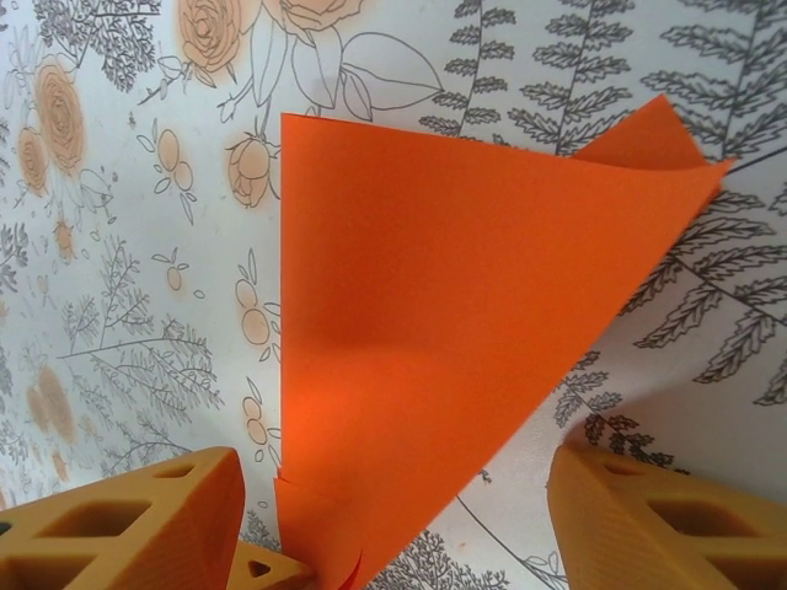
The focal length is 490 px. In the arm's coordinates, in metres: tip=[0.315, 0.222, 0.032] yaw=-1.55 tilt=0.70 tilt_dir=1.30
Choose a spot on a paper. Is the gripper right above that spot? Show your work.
Paper: pixel (433, 322)
Where the gripper would land: (443, 435)
Error right in the image ≈ -0.002 m
Error up in the image ≈ 0.026 m
Image right, in the arm's axes = (cos(yaw), sin(yaw)) = (cos(-1.55), sin(-1.55)) = (0.021, -1.000)
Image up, in the arm's axes = (-sin(yaw), cos(yaw)) = (1.000, 0.021)
Move = error right · image right + error up · image up = -0.002 · (0.021, -1.000) + 0.026 · (1.000, 0.021) = (0.026, 0.003) m
Goal = tip + move = (0.315, 0.222) + (0.026, 0.003) = (0.341, 0.225) m
Length of the move = √(0.026² + 0.003²) = 0.026 m
Lined up (within 0.02 m)? 0.026 ≥ 0.02, so no
